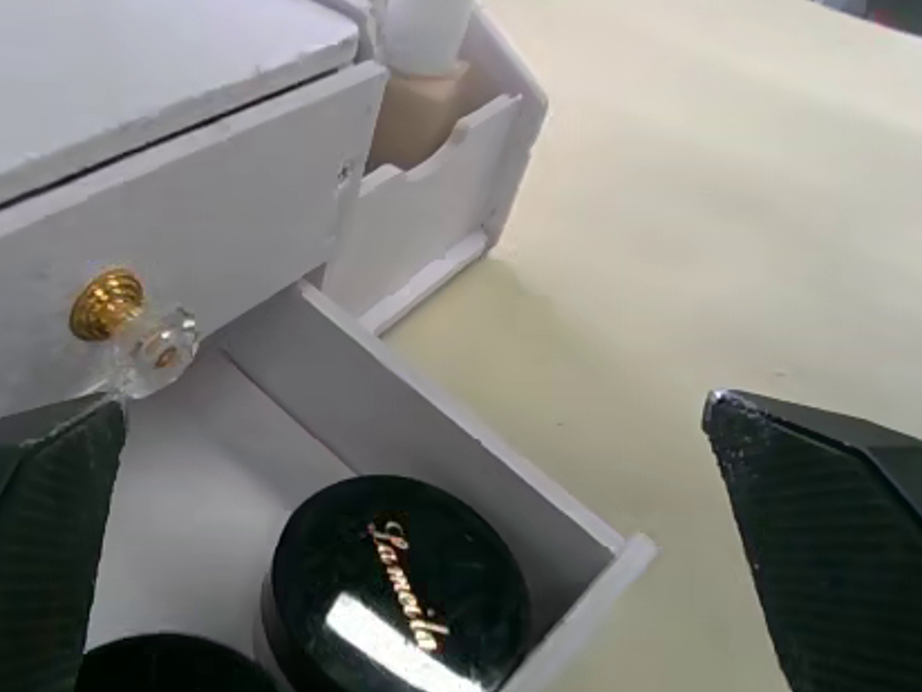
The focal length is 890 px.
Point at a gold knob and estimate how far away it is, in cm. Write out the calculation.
Pixel: (119, 314)
Edge pixels: (73, 333), (137, 278)
Size in the image = √((137 - 73)² + (333 - 278)²) = 84 px
Physical size ≈ 1.4 cm
Depth = focal length × physical size / size in the image = 890 × 1.4 / 84 = 14.8 cm
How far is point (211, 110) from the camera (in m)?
0.15
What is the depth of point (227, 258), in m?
0.17
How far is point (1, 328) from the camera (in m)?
0.13
